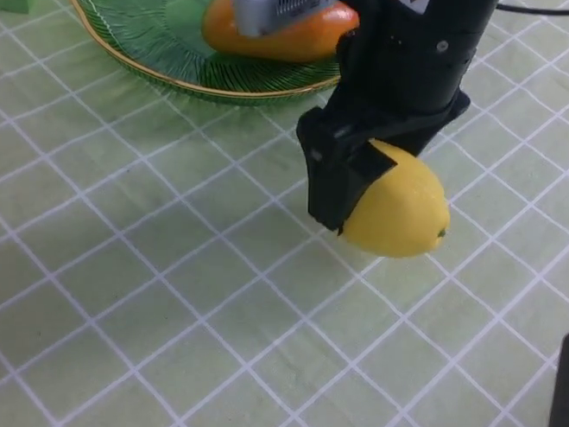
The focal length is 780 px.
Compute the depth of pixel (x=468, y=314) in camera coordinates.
Estimated at 0.513 m.
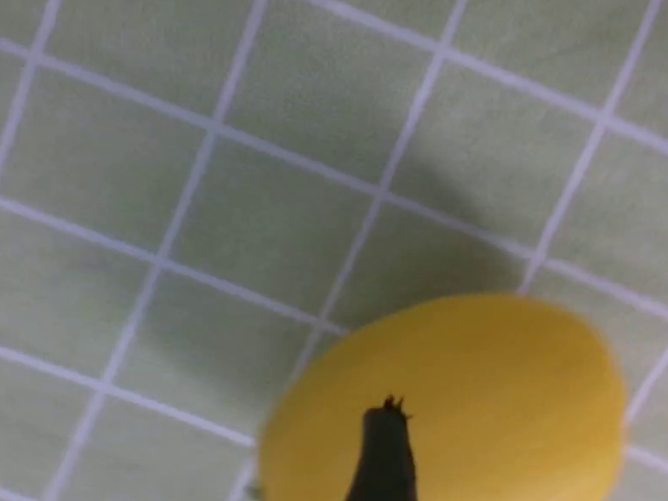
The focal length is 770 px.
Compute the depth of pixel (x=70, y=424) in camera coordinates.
Estimated at 0.215 m.
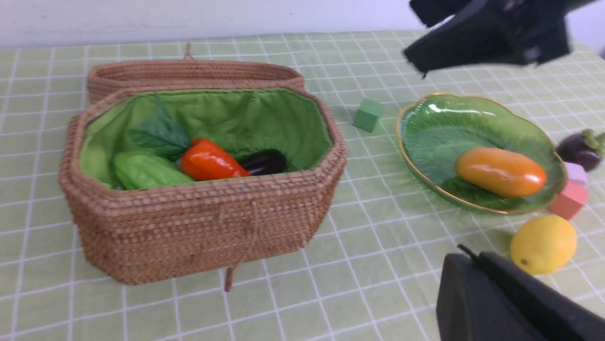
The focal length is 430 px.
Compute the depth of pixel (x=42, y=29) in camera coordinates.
Estimated at 0.664 m.
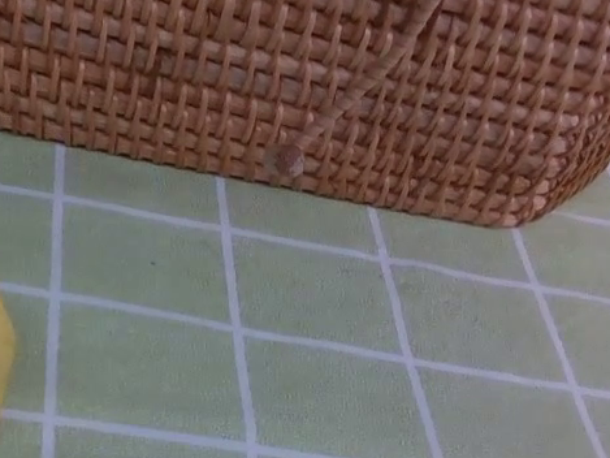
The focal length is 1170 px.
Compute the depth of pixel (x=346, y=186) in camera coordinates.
Estimated at 0.359 m.
